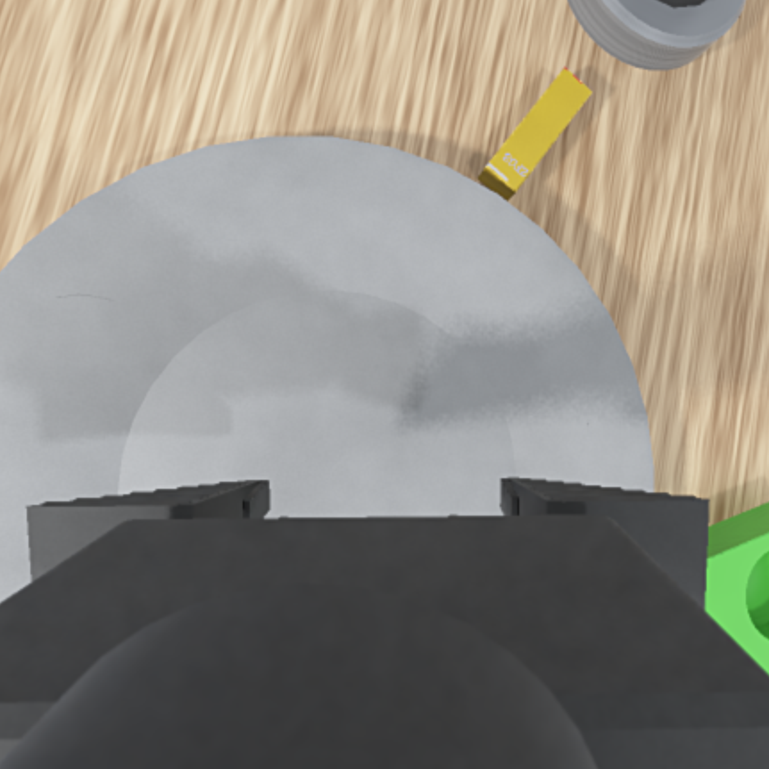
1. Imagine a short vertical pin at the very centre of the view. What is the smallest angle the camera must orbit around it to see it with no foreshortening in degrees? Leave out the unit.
82
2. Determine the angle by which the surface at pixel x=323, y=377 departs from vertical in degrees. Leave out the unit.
90
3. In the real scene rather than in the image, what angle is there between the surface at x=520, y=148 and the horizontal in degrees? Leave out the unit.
0
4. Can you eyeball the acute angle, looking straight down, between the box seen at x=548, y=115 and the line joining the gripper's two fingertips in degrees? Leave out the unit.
53
